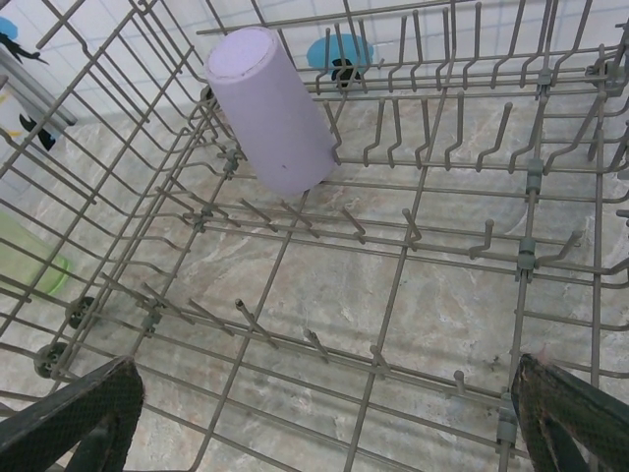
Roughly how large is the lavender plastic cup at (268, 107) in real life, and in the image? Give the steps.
Actual size ~ 14.5 cm
Edges: (229, 34), (312, 187)
Apparent size = sqrt((312 - 229)**2 + (187 - 34)**2) = 174 px
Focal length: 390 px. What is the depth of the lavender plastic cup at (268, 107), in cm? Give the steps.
Distance from the camera = focal length * actual size / apparent size = 390 * 14.5 / 174 = 32.5 cm
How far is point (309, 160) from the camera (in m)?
0.347
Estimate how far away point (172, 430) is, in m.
0.331
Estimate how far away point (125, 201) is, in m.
0.525
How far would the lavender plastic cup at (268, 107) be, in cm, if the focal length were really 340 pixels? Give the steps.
Distance from the camera = focal length * actual size / apparent size = 340 * 14.5 / 174 = 28.3 cm
